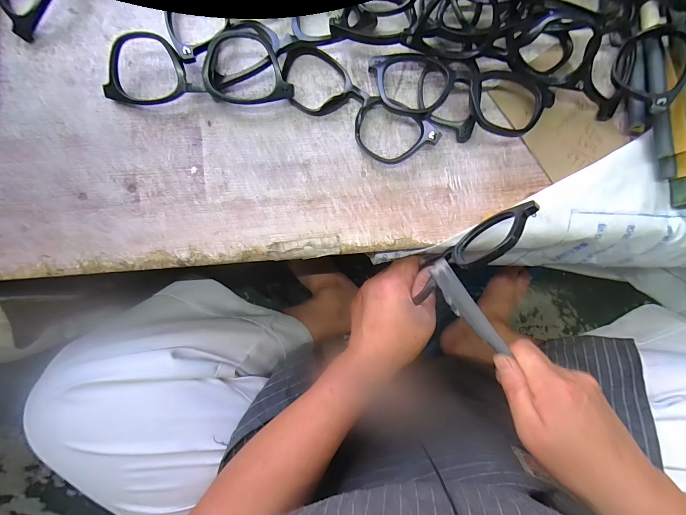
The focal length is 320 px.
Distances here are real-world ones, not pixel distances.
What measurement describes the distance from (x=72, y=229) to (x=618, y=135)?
443mm

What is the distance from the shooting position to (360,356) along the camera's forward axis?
269 millimetres

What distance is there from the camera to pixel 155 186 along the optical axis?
0.252 metres

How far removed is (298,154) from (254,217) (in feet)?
0.200

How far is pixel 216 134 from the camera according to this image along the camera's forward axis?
25.5 cm

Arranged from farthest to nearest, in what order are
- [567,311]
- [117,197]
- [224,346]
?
[567,311] → [224,346] → [117,197]

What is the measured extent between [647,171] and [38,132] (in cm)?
47.8

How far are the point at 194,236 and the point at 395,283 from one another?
0.538ft

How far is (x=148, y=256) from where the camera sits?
250mm

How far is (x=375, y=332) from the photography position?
263 mm

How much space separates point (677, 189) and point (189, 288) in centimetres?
50.3

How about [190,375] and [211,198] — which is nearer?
[211,198]

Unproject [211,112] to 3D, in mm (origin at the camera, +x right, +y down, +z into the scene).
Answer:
(-104, -115, 256)

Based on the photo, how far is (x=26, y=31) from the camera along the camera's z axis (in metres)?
0.249

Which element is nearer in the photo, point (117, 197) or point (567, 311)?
point (117, 197)

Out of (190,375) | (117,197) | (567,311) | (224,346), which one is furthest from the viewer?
(567,311)

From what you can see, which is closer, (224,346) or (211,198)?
(211,198)

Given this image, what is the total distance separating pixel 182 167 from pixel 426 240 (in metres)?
0.201

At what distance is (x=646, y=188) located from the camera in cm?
25.9

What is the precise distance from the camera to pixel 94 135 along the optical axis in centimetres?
25.0

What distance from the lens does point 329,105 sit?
0.250 meters

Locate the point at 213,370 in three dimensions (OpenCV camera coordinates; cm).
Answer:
(-12.8, 11.2, 32.0)

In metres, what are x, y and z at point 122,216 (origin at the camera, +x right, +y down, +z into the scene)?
(-0.170, -0.032, 0.250)
